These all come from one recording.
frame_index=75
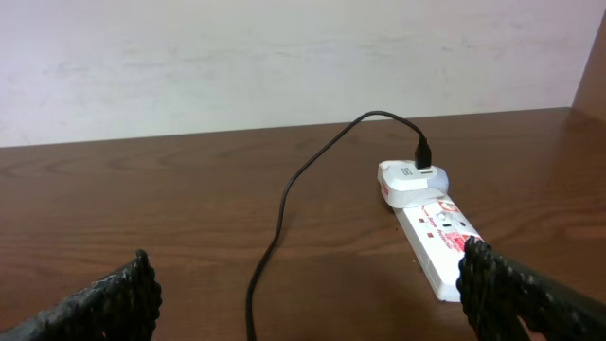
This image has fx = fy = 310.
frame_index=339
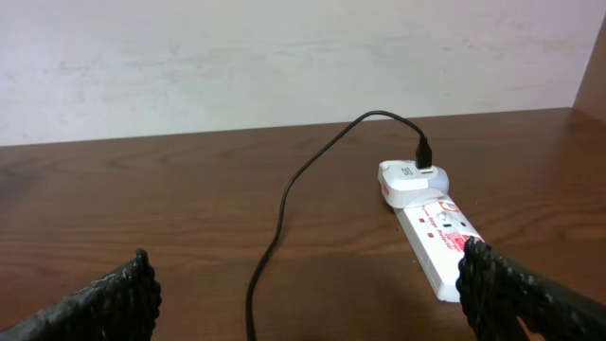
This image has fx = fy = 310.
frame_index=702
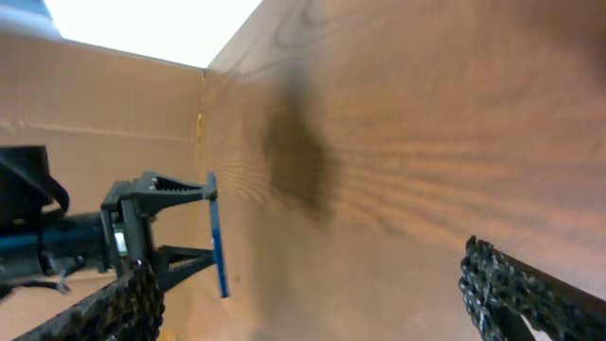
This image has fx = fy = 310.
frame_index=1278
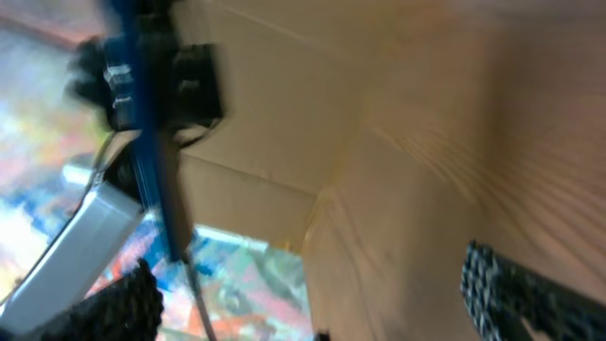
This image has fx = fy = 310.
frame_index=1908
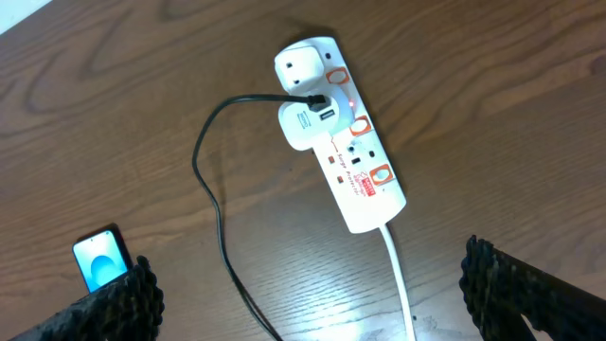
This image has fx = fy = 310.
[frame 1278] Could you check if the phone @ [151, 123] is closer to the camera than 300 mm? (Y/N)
Y
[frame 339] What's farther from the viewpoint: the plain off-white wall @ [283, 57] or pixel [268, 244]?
The plain off-white wall @ [283, 57]
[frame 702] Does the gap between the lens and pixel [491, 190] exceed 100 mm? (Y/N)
Y
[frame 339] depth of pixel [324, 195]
Approx. 410 mm
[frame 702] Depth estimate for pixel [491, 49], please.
Approx. 181 mm
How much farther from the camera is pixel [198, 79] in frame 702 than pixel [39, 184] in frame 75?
432 mm
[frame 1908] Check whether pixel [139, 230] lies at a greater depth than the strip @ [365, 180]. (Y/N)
Y
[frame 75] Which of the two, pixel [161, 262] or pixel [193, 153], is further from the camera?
Pixel [193, 153]
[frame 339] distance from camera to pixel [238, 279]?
Approx. 300 mm
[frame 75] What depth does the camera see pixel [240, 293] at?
Approx. 287 mm
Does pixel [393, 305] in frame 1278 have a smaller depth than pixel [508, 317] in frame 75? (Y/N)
N
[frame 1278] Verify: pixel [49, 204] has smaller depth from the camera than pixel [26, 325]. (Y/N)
N
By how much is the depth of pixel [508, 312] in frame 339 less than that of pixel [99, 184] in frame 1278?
235 mm
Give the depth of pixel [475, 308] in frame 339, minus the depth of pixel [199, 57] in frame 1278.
-168 mm
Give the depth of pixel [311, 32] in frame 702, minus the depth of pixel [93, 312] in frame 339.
302 mm
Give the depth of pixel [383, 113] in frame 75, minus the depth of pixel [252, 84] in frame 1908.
239 mm
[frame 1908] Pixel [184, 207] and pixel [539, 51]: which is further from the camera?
Pixel [184, 207]
